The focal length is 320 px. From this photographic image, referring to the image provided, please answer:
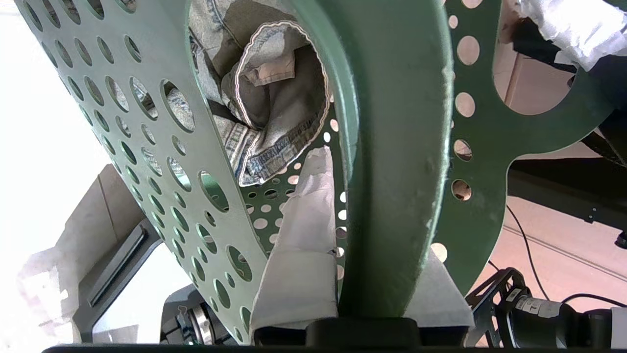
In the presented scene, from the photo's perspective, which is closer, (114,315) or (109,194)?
(114,315)

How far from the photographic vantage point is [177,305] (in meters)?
0.478

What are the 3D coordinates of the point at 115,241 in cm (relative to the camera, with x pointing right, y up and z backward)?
(-38.0, -12.0, -60.8)

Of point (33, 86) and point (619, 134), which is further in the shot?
point (33, 86)

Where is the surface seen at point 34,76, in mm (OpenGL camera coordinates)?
(-419, 156, -476)

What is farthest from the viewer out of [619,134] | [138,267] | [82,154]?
[82,154]

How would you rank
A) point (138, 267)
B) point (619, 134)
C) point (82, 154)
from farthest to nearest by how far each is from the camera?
point (82, 154) > point (138, 267) > point (619, 134)

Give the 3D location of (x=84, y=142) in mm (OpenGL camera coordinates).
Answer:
(-392, 64, -543)

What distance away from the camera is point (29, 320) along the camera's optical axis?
1.858ft

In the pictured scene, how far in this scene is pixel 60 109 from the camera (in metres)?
0.507

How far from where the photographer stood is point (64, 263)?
0.569 m

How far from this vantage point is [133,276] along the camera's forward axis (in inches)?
15.88

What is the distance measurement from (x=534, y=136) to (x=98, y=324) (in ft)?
1.705

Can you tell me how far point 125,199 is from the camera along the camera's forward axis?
603 mm

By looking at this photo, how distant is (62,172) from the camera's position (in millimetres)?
541

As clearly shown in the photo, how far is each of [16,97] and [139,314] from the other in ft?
1.229

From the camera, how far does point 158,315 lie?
0.448 meters

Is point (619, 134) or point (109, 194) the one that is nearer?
point (619, 134)

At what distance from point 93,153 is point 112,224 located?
0.140 meters

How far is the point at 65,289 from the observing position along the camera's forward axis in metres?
0.579

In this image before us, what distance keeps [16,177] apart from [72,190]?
7.6 cm

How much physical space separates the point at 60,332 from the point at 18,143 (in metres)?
0.361
